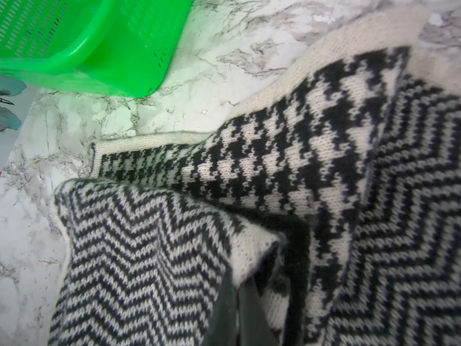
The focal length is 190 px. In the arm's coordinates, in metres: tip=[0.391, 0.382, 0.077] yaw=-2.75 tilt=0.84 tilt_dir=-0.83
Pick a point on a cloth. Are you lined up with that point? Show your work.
Cloth: pixel (340, 196)
Spot straight below the gripper: (255, 270)
Gap right in the image ≈ 0.054 m
Gap up in the image ≈ 0.038 m
Image right, in the arm's axes = (cos(yaw), sin(yaw)) = (cos(-2.75), sin(-2.75)) = (-0.924, -0.382)
Image up, in the arm's axes = (-sin(yaw), cos(yaw)) = (0.382, -0.924)
Move = gap right × image right + gap up × image up = 0.054 × (-0.924, -0.382) + 0.038 × (0.382, -0.924) = (-0.035, -0.056) m
Goal = tip + move = (0.391, 0.382) + (-0.035, -0.056) = (0.356, 0.326) m
Length of the move = √((-0.035)² + (-0.056)²) = 0.066 m
Lined up (within 0.02 m)? 0.066 ≥ 0.02, so no
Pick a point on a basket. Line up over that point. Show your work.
Basket: pixel (89, 46)
Spot straight below the gripper: (255, 270)
Gap right in the image ≈ -0.107 m
Gap up in the image ≈ 0.151 m
Image right, in the arm's axes = (cos(yaw), sin(yaw)) = (cos(-2.75), sin(-2.75)) = (-0.924, -0.382)
Image up, in the arm's axes = (-sin(yaw), cos(yaw)) = (0.382, -0.924)
Move = gap right × image right + gap up × image up = -0.107 × (-0.924, -0.382) + 0.151 × (0.382, -0.924) = (0.157, -0.099) m
Goal = tip + move = (0.391, 0.382) + (0.157, -0.099) = (0.548, 0.283) m
Length of the move = √(0.157² + (-0.099)²) = 0.186 m
Lined up before moving (within 0.02 m)? 0.186 ≥ 0.02, so no
